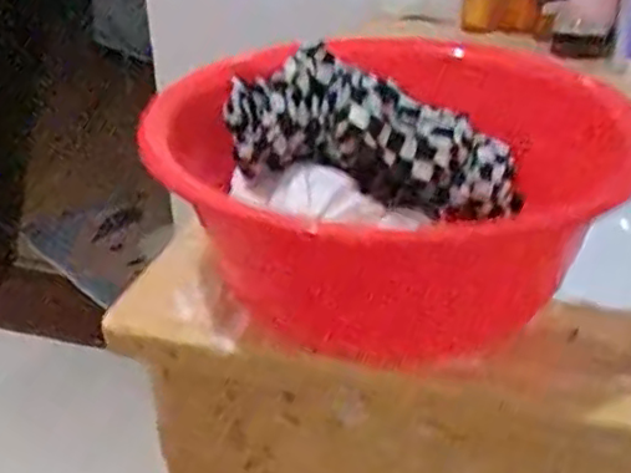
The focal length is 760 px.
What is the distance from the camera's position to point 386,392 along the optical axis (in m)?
0.48

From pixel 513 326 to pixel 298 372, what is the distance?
0.15 meters

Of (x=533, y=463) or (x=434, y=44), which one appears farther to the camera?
(x=434, y=44)

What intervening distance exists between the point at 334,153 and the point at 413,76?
190mm

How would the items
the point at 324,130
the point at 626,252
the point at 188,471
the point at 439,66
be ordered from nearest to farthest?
1. the point at 324,130
2. the point at 188,471
3. the point at 439,66
4. the point at 626,252

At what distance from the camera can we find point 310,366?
484 mm

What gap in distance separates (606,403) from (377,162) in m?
0.21

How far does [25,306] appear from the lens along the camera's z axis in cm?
51.2

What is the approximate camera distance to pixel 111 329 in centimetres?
50.8

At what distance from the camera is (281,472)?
56.2 cm

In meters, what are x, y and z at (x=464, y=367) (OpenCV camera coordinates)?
(0.087, 0.077, 0.444)

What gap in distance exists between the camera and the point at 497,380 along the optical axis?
44.1 cm

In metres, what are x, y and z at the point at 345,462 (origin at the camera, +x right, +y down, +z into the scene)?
(0.021, 0.159, 0.535)

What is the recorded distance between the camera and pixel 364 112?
0.51 metres

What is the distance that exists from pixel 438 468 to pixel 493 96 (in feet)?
1.05

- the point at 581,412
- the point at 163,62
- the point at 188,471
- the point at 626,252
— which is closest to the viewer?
the point at 581,412

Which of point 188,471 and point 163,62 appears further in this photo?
point 163,62

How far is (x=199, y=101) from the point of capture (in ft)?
1.78

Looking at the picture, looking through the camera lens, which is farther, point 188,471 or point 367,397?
point 188,471

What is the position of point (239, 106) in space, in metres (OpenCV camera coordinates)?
(-0.053, -0.090, 0.528)

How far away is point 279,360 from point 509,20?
0.72 m

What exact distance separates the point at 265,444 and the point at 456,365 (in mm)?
173

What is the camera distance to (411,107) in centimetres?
56.0
